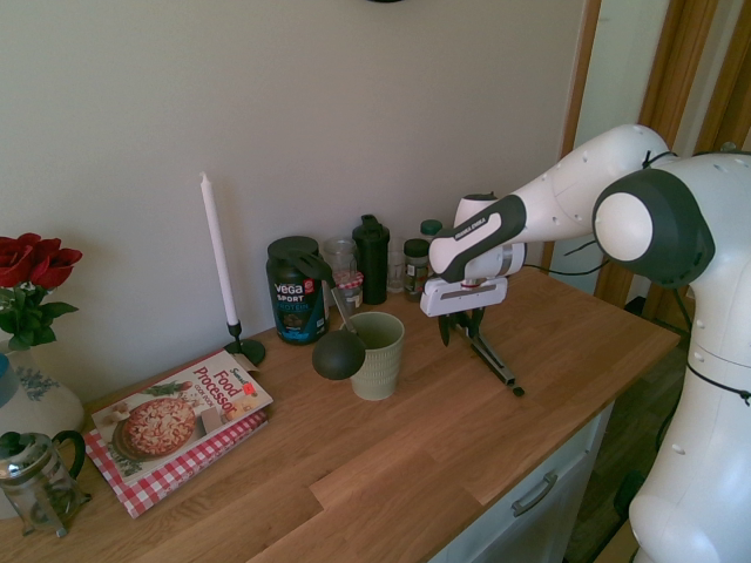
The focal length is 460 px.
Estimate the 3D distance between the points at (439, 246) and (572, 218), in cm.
25.7
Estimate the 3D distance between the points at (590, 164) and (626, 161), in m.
0.039
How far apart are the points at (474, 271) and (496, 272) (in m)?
0.049
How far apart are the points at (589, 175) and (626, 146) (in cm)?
4.8
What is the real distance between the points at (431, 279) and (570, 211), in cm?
39.6
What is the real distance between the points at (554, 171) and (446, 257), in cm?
24.1
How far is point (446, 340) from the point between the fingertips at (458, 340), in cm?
4.4
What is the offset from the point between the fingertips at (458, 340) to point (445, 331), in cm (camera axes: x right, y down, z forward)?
-3.7, -2.7, -4.5
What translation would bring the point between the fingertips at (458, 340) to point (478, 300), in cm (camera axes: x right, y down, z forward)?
3.2, -9.5, -6.2
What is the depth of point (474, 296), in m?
0.995
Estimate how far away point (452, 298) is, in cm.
97.5
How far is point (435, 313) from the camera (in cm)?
97.8
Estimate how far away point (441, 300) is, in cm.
96.7
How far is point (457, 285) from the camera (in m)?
0.962
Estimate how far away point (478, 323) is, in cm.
104.8
